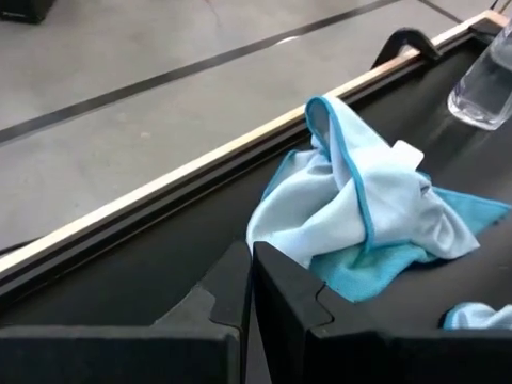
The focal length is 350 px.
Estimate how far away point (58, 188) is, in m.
1.316
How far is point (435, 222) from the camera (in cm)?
33.1
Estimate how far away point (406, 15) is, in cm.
245.2
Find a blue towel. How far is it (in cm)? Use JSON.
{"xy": [353, 214], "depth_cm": 29.6}
